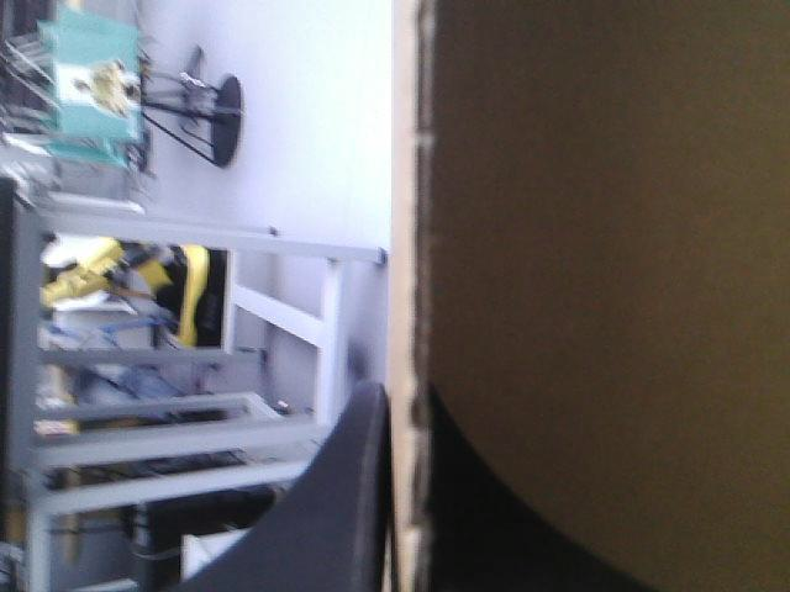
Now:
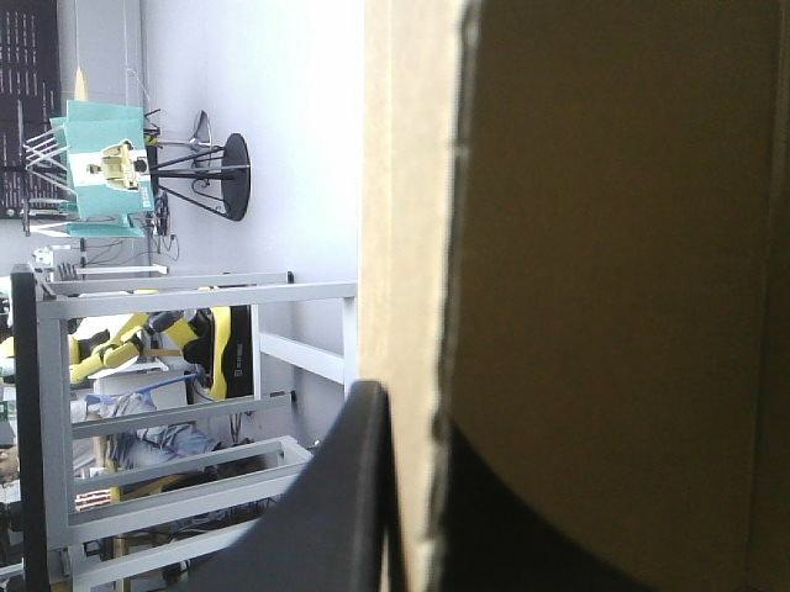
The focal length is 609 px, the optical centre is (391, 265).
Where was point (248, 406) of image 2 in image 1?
[215, 358]
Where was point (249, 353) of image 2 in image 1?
[222, 304]
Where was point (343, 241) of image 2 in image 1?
[334, 198]
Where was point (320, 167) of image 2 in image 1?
[318, 121]
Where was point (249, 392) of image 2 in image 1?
[218, 345]
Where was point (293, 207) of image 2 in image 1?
[284, 160]
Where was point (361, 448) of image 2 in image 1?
on the gripper
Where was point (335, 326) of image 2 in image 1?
[315, 287]
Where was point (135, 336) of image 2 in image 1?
[106, 269]
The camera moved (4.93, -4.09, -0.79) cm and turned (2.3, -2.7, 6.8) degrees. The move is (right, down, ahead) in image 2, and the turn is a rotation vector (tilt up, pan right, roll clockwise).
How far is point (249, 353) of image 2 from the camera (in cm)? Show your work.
In image 1: (222, 304)
Lens distortion: small
With the camera's turn undone = (222, 304) rotated by (-2.3, 2.7, -6.8) degrees = (259, 346)
Disparity in x = 259 - 249 = 10 px
Pixels from centre = 259 - 391 = -132 px
Depth = (focal length * move right - pixels from centre * move ahead) / disparity = (609 * 4.93 - (-132) * (-0.79)) / 10 = (3002.37 - 104.28) / 10 = 2898.09 / 10 = 289.8 cm
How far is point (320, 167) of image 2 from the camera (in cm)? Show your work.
In image 1: (318, 121)
Lens distortion: small
With the camera's turn undone = (318, 121) rotated by (-2.3, 2.7, -6.8) degrees = (333, 155)
Disparity in x = 333 - 320 = 13 px
Pixels from centre = 333 - 391 = -58 px
Depth = (focal length * move right - pixels from centre * move ahead) / disparity = (609 * 4.93 - (-58) * (-0.79)) / 13 = (3002.37 - 45.82) / 13 = 2956.55 / 13 = 227.4 cm
